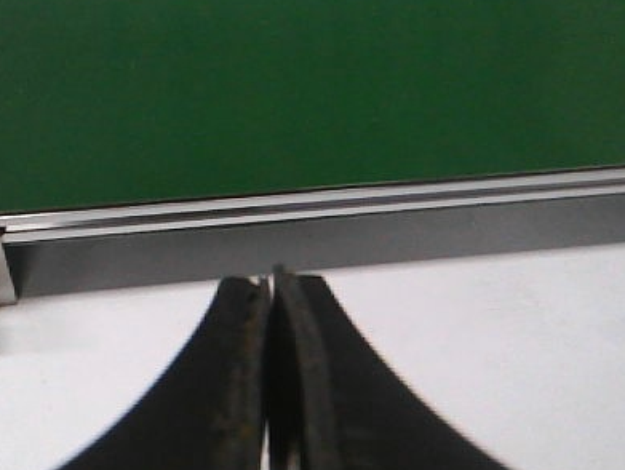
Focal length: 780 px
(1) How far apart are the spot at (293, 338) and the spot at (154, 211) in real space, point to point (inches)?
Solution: ~9.7 inches.
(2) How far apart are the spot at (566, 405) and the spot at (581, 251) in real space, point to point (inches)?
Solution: ~3.5 inches.
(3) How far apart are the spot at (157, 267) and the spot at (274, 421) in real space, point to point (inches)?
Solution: ~11.7 inches.
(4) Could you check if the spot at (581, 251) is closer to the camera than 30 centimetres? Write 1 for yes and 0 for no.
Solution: 0
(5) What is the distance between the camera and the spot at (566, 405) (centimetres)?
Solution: ~38.9 centimetres.
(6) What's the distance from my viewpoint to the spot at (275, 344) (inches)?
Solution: ~4.5 inches.
